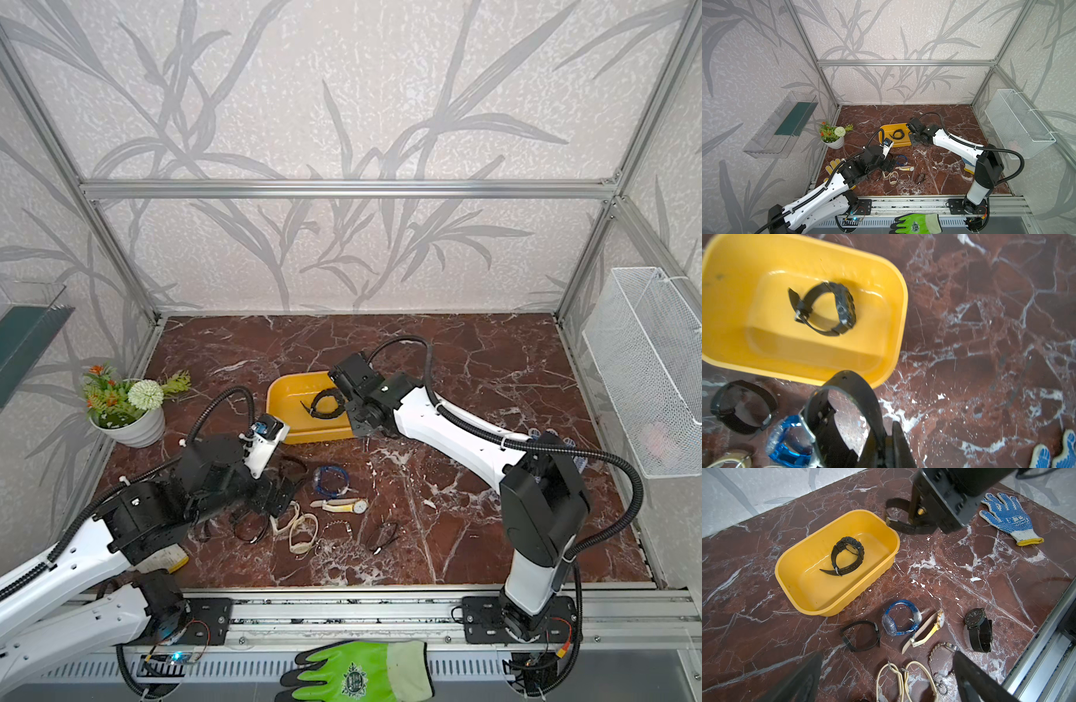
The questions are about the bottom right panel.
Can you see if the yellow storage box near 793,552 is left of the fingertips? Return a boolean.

True

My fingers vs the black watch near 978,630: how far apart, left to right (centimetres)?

Right: 17.1 centimeters

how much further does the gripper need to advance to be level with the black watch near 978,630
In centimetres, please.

About 12.2 centimeters

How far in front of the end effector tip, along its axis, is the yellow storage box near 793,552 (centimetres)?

About 21.6 centimeters

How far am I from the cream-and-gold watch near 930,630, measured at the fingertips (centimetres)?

About 20.5 centimeters

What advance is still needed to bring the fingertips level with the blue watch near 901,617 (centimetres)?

About 16.2 centimeters

